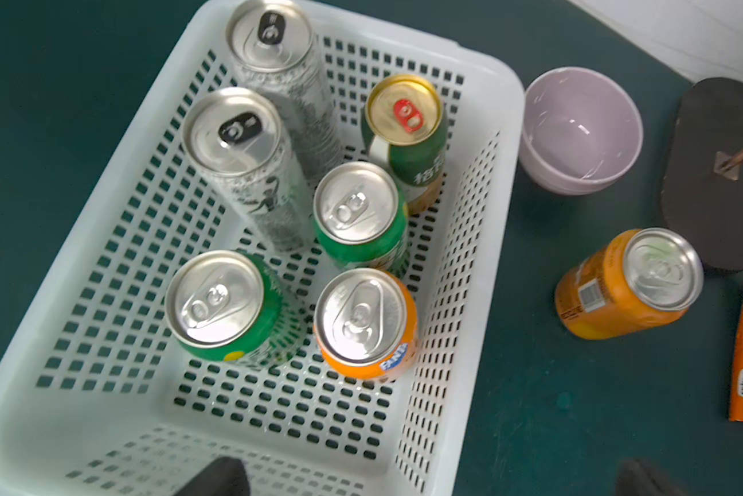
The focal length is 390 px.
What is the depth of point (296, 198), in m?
0.279
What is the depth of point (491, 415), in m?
0.342
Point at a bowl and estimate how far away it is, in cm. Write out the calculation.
Location: (582, 120)
Opposite edges: (575, 194), (589, 69)
Apparent span = √((589 − 575)² + (194 − 69)²) = 126 px
True span ≈ 12.2 cm
Depth = focal length × true span / apparent span = 390 × 12.2 / 126 = 37.8 cm
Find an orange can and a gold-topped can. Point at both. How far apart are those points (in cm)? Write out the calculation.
Orange can: at (636, 286), depth ≈ 26.6 cm
Gold-topped can: at (403, 123), depth ≈ 27.7 cm
Offset in the image plane ≈ 19.4 cm
Depth offset = 27.7 − 26.6 = 1.1 cm
Total distance = √(offset in the image plane² + depth offset²) = √(19.4² + 1.1²) = 19.4 cm
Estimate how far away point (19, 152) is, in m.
0.374
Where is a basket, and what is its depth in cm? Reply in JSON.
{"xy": [105, 415], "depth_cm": 27.4}
